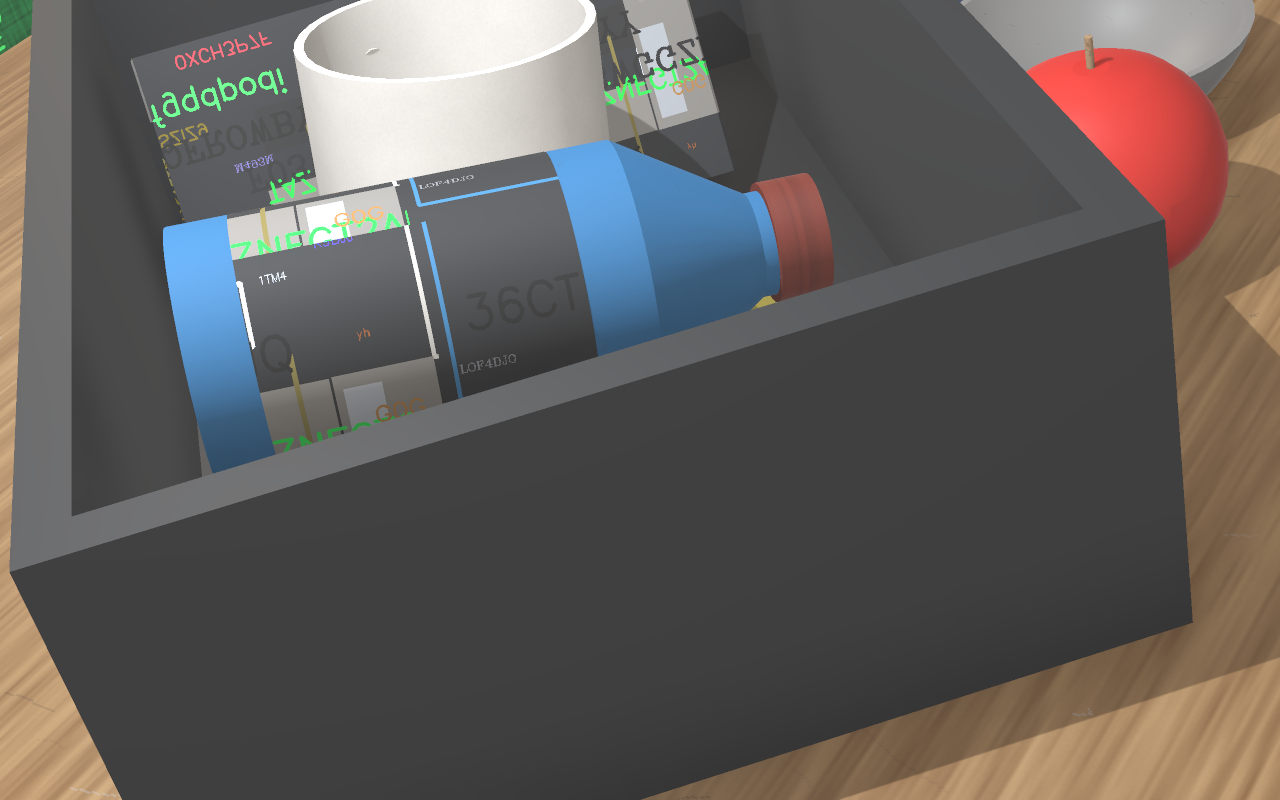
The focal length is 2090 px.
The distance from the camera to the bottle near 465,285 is 47.3 cm.
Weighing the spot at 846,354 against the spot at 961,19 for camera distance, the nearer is the spot at 846,354.
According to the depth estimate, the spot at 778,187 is 50.7 cm from the camera.
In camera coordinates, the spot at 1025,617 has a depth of 51.2 cm.
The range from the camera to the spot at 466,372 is 47.8 cm.
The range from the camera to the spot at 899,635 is 50.6 cm.
